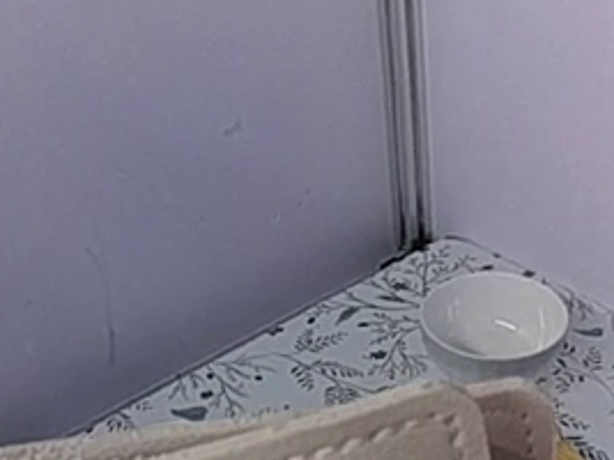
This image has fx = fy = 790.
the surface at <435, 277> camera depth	77 centimeters
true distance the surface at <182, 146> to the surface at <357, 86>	20 centimeters
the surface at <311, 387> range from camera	65 centimeters
